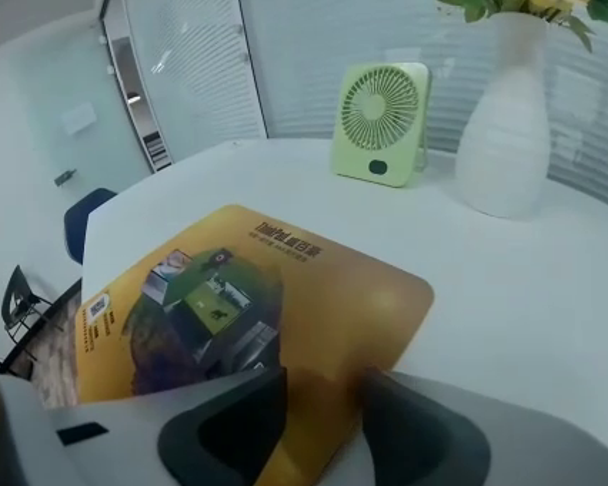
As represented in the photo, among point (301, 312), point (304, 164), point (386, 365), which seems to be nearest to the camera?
point (386, 365)

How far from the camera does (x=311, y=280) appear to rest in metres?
0.16

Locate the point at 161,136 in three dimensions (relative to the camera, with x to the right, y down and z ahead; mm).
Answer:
(-981, -746, 1302)

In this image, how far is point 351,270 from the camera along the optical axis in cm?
16.4

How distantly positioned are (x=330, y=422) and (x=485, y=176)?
0.25 meters

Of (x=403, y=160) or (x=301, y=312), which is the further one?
(x=403, y=160)

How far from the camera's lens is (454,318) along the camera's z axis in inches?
4.46

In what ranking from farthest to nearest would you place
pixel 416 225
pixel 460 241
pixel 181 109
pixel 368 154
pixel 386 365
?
pixel 181 109 > pixel 368 154 > pixel 416 225 > pixel 460 241 > pixel 386 365

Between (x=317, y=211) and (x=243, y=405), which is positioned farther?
(x=317, y=211)

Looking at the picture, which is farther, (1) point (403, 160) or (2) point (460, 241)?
(1) point (403, 160)

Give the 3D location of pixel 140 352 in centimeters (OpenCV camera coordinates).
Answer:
(-12.7, 8.0, 13.3)

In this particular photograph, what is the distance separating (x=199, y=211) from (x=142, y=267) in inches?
4.77

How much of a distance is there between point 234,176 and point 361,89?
11.00 inches

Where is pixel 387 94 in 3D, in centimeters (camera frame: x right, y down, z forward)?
(10.0, -18.9, 23.4)

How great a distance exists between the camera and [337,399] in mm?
94

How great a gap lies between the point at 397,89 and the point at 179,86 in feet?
3.72

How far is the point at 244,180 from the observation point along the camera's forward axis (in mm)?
387

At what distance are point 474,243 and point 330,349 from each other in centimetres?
15.9

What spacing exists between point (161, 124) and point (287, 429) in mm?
1697

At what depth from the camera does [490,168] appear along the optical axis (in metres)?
0.16

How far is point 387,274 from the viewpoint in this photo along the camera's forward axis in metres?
0.15

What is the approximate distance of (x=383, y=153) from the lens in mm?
259

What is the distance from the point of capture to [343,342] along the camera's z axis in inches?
4.67
